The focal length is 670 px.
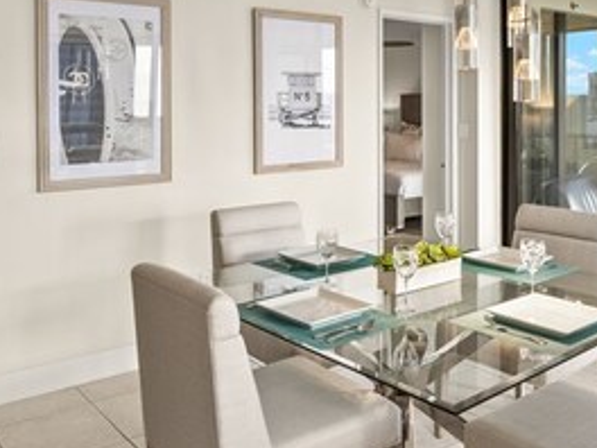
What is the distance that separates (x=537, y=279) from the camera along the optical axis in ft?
8.58

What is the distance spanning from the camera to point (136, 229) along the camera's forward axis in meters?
3.67

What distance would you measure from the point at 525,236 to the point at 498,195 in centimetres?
217

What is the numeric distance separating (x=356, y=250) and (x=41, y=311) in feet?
5.26

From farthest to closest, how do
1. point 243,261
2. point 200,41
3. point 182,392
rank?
point 200,41 → point 243,261 → point 182,392

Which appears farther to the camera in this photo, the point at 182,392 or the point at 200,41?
the point at 200,41

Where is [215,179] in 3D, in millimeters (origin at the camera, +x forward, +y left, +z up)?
(3915, 480, 272)

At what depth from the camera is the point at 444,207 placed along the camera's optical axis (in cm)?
543

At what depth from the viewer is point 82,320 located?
3.59 meters

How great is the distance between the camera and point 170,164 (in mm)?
3700

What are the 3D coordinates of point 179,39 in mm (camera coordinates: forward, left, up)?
(3640, 664, 1038)

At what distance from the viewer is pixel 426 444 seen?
2.93 metres

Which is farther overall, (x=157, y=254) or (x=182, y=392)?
(x=157, y=254)

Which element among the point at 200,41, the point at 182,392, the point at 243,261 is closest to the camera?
the point at 182,392

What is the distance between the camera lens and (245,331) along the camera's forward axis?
2870 millimetres

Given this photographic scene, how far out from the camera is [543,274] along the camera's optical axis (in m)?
2.68

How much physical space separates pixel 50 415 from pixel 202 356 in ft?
6.09

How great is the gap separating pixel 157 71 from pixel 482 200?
2.82 metres

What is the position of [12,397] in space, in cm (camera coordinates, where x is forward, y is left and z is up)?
(342, 138, -81)

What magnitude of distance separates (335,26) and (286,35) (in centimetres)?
42

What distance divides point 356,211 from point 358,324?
8.00 ft

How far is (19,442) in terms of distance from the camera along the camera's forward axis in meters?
3.04

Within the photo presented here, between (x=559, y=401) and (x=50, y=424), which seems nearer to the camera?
(x=559, y=401)
